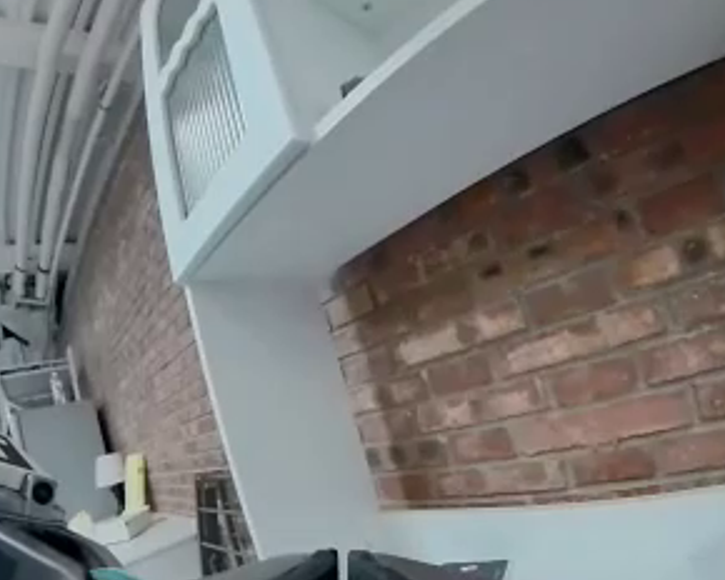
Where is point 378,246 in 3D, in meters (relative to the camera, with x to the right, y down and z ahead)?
(0.029, -0.078, 0.681)

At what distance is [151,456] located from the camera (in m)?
1.542

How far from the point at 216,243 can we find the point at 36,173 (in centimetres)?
227.7

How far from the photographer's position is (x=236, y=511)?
1019 mm

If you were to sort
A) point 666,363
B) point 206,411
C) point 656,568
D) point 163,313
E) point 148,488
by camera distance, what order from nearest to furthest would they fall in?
point 656,568 → point 666,363 → point 206,411 → point 163,313 → point 148,488

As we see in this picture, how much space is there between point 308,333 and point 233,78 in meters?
0.392

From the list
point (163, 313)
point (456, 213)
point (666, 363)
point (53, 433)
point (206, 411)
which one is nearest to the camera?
point (666, 363)

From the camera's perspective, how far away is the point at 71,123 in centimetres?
155.8

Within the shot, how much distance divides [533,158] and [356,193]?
0.265 meters

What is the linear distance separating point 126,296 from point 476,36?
186.3cm

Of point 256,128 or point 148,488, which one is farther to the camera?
point 148,488

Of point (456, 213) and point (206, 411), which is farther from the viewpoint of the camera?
point (206, 411)

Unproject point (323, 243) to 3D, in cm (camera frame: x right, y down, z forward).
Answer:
(-5.5, -6.7, 54.6)

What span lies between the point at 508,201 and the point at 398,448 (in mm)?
454

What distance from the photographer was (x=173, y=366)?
4.230 feet

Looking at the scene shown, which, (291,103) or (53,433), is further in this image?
(53,433)

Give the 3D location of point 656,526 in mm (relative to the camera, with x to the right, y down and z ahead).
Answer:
(335, 243, 306)

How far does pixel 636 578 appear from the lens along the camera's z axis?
282 millimetres

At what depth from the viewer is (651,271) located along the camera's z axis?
41.2 centimetres

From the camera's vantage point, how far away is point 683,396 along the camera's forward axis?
0.373 m

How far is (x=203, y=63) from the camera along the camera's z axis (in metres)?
0.475

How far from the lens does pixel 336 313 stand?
0.746m

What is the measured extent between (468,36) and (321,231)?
0.988 ft
